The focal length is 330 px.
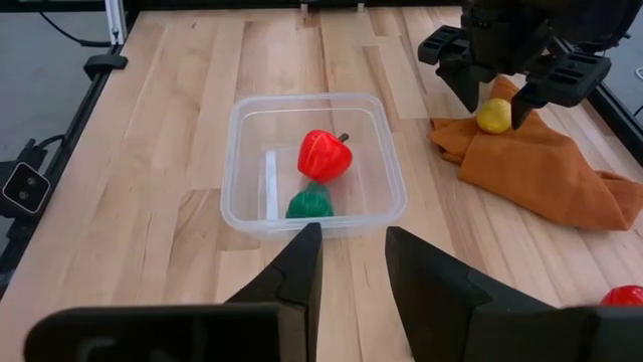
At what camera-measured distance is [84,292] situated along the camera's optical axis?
0.310 metres

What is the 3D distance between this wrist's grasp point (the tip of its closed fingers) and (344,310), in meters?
0.221

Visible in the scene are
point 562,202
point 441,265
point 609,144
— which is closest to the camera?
point 441,265

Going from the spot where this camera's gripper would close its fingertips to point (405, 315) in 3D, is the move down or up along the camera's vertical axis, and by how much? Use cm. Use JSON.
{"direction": "down", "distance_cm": 1.7}

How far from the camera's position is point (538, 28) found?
298 millimetres

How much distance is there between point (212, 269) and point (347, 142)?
22.5 centimetres

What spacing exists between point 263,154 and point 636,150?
48.8 centimetres

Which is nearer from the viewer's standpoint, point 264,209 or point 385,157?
point 385,157

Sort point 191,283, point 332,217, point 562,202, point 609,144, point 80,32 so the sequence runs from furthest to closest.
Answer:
point 80,32 > point 609,144 > point 562,202 > point 191,283 > point 332,217

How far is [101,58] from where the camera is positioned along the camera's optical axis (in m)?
0.505

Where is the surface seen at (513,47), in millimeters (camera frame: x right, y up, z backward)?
(183, 129, -305)

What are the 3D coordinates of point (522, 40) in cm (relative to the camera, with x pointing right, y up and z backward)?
(19.0, 13.5, -30.2)

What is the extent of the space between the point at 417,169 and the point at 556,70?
168 millimetres

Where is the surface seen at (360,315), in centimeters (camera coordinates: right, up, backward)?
(3.7, -12.2, -30.5)

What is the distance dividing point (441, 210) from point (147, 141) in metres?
0.376

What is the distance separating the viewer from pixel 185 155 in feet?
1.342

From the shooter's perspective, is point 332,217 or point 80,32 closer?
point 332,217

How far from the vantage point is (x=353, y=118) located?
39.4 centimetres

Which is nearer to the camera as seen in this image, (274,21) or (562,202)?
(562,202)

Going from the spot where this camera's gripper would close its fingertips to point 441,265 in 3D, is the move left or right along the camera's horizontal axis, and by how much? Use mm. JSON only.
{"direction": "right", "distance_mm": 18}

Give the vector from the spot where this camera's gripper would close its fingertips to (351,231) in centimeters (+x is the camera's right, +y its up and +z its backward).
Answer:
(2.0, -2.7, -20.9)

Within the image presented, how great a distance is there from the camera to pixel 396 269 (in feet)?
0.312

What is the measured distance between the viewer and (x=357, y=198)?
37.8 cm

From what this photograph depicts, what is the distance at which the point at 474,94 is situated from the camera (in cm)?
40.8

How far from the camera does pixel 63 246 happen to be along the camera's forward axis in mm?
336

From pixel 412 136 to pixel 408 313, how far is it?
0.377m

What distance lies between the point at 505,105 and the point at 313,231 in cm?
41.2
